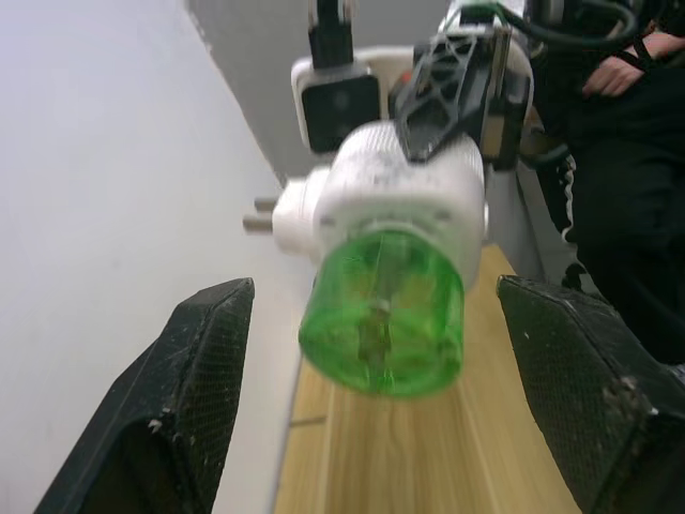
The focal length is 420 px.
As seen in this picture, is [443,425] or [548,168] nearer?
[443,425]

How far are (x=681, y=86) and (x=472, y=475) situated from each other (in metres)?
0.926

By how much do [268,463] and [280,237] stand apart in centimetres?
35.9

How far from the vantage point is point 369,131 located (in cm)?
13.3

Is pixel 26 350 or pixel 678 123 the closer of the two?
pixel 26 350

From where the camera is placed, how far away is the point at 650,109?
840 millimetres

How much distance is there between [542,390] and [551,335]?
1.3cm

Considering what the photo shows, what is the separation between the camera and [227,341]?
0.080m

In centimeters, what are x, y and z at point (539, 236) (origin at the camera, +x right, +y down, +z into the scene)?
(46.4, -4.2, 98.2)

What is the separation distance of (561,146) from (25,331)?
3.202 ft

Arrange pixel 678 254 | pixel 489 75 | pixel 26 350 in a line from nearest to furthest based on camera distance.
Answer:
pixel 489 75
pixel 26 350
pixel 678 254

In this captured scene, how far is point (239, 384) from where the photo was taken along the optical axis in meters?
0.086

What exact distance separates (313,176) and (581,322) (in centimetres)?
9.3

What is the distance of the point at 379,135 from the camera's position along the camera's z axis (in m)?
0.129

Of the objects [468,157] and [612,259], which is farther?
[612,259]

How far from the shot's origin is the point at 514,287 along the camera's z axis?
0.095 metres

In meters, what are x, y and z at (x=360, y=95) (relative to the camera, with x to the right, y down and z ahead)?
(0.009, -0.079, 0.210)

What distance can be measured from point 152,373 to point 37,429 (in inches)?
9.05

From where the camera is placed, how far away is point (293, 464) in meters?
0.419

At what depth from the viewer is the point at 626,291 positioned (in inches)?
33.63

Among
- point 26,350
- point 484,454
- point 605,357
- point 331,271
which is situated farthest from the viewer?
point 484,454

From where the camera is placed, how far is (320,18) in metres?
0.191

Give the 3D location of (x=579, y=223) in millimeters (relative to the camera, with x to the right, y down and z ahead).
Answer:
(497, -65, 873)
